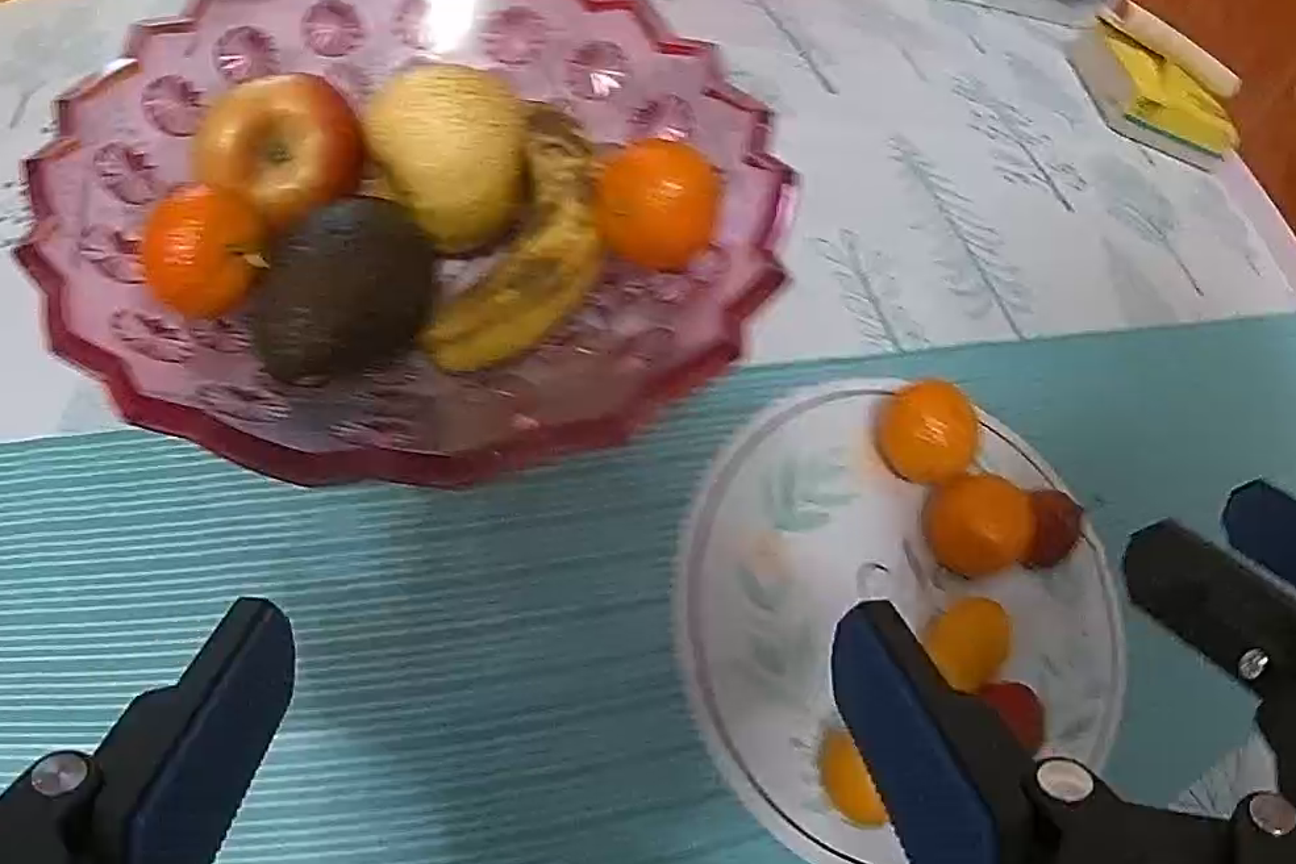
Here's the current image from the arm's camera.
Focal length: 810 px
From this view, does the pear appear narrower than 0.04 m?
no
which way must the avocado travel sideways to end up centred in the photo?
right
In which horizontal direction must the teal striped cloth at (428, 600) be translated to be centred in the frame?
right
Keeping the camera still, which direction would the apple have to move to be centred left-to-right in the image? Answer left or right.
right
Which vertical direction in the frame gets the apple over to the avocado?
down
